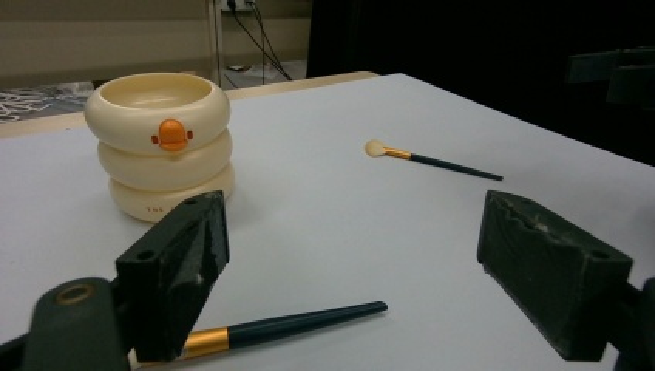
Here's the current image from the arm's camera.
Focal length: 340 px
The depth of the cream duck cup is 8.9 inches.
